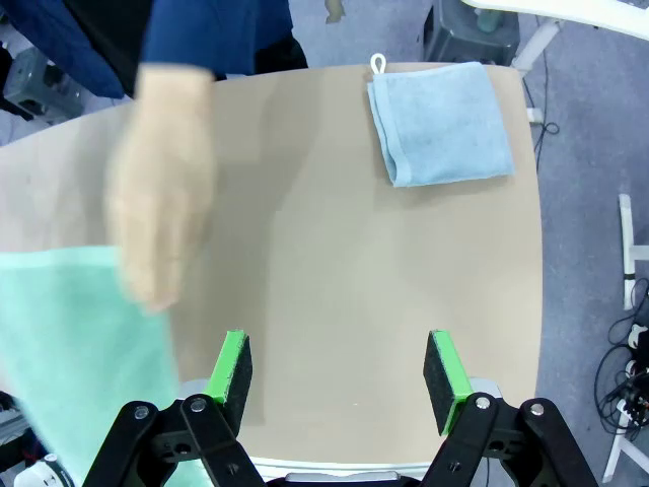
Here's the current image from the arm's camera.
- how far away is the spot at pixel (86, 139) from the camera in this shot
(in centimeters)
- 56.2 cm
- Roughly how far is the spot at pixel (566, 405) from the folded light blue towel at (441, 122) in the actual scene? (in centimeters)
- 146.4 cm
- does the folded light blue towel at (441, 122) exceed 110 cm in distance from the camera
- no
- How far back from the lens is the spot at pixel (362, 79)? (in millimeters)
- 500 mm
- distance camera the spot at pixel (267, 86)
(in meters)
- 0.517 m
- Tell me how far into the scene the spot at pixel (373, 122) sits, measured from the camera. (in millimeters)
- 498 mm
